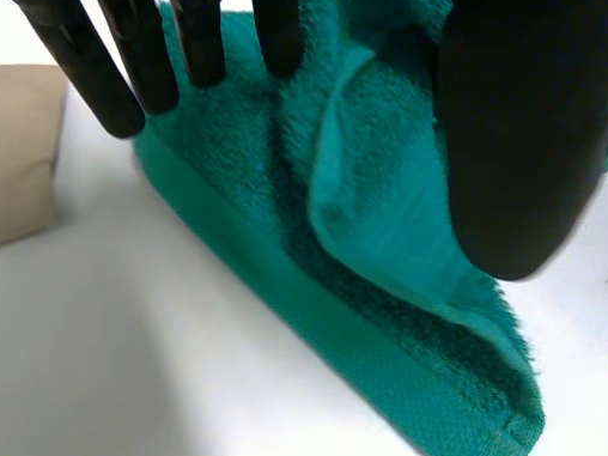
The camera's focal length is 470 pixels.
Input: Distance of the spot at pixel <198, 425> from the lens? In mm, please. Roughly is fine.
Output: 138 mm
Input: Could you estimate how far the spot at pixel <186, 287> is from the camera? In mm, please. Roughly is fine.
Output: 161 mm
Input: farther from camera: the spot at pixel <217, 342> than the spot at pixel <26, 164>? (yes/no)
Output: no
